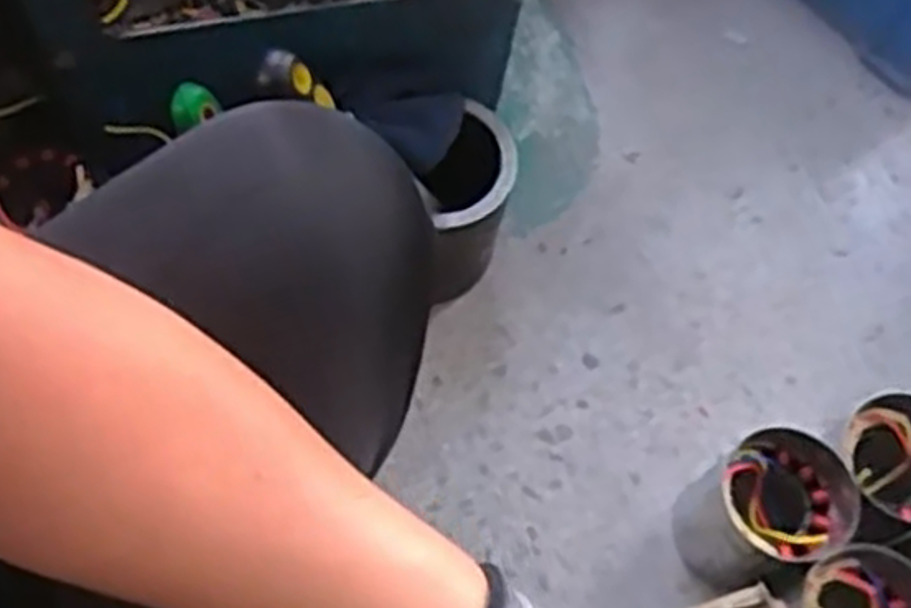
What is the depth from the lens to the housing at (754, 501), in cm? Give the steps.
Opposite edges: (689, 573), (841, 457)
Physical size parallel to the image plane: about 14.2 cm
Size in pixels = sqrt((841 - 689)^2 + (573 - 457)^2) = 191 px
Focal length: about 1110 px
Depth = focal length * physical size / size in pixels = 1110 * 14.2 / 191 = 82.5 cm
